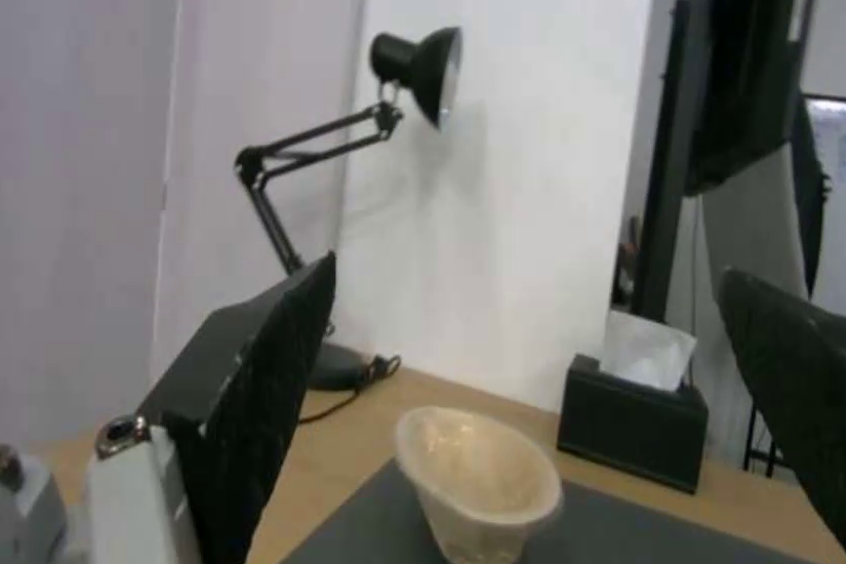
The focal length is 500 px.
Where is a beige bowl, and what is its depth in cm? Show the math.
Pixel: (486, 482)
Edges: (449, 409), (519, 554)
Apparent size = √((519 − 449)² + (554 − 409)²) = 161 px
Actual size ≈ 17.1 cm
Depth = focal length × actual size ÷ apparent size = 500 × 17.1 ÷ 161 = 53.1 cm
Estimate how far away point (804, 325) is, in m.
0.101
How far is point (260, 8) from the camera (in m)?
0.984
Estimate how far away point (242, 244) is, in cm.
102.5
